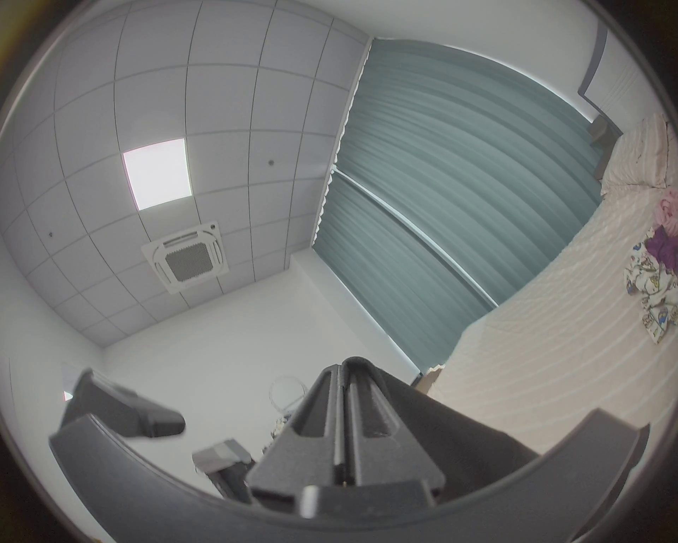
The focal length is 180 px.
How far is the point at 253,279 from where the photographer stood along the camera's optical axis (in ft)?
9.982

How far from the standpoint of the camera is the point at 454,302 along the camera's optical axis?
5.792 ft

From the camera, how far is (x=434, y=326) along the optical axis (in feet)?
6.764

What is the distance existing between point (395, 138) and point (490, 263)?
1.544 metres

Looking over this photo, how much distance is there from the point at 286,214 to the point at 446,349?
9.376ft

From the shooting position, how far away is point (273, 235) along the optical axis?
2.672 metres

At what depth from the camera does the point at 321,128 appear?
1.857 meters

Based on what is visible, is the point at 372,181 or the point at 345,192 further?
the point at 345,192

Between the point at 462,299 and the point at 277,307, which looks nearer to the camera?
the point at 462,299

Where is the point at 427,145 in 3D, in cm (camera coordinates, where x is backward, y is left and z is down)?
(-140.0, -84.0, -118.8)

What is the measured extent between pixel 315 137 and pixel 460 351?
2.630m

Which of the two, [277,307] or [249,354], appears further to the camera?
[277,307]

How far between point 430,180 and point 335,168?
1.374 meters

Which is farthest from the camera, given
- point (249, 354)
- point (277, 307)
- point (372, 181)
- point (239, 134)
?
point (277, 307)

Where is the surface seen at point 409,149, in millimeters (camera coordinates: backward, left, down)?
(-1545, -712, -1216)

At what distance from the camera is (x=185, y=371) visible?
186.9 centimetres

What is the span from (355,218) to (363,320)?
5.021 feet

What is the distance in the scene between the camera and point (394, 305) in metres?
2.440

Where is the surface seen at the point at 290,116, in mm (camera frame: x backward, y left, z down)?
(-1531, 504, -1627)

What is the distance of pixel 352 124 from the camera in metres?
1.883

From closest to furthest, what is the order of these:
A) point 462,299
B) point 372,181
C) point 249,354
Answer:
point 462,299 < point 372,181 < point 249,354

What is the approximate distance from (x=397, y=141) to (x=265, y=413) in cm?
353.2

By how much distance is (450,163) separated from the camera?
1.327m
